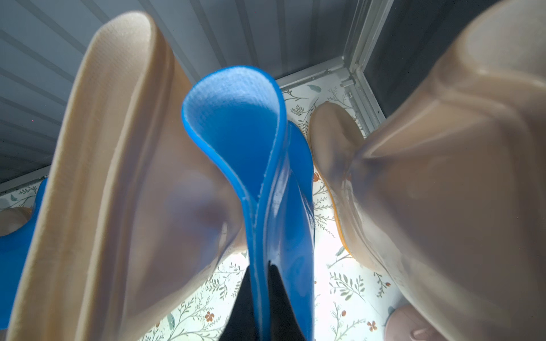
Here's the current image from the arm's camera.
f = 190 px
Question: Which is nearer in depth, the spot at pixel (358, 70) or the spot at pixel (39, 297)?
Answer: the spot at pixel (39, 297)

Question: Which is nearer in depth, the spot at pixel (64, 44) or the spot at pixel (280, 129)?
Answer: the spot at pixel (280, 129)

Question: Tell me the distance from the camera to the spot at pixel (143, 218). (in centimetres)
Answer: 9.9 cm

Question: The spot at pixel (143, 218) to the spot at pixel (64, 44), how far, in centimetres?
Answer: 31.4 cm

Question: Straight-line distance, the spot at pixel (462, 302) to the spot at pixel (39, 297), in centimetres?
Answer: 19.3 cm

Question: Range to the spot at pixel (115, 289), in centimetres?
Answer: 8.3 cm

